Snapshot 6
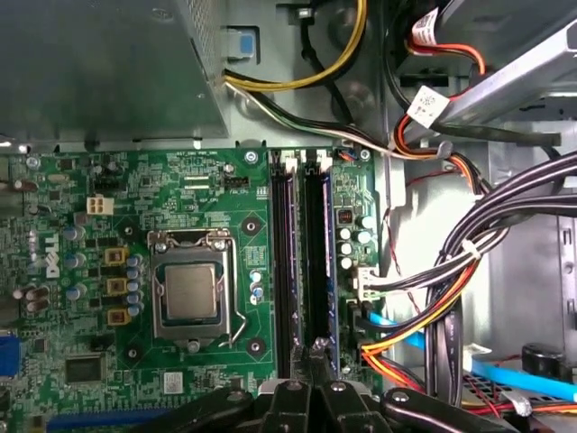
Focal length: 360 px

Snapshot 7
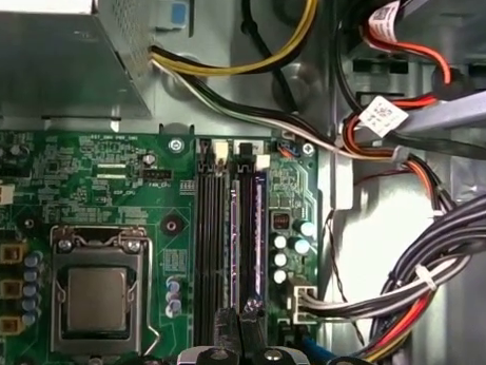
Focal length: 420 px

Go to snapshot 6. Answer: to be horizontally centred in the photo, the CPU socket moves right.
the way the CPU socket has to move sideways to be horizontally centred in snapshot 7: right.
